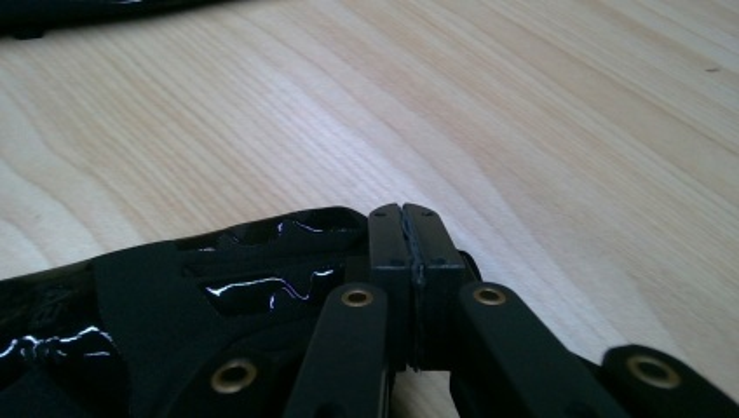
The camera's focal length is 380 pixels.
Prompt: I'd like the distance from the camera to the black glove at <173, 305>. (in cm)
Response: Looks like 7.8 centimeters.

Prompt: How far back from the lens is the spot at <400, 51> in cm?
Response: The camera is 15.6 centimeters from the spot at <400, 51>.

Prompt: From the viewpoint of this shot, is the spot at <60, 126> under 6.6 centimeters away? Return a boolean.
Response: false

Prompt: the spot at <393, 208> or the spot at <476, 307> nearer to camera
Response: That's the spot at <476, 307>.

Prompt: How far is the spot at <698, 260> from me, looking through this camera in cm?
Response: The camera is 12.1 centimeters from the spot at <698, 260>.

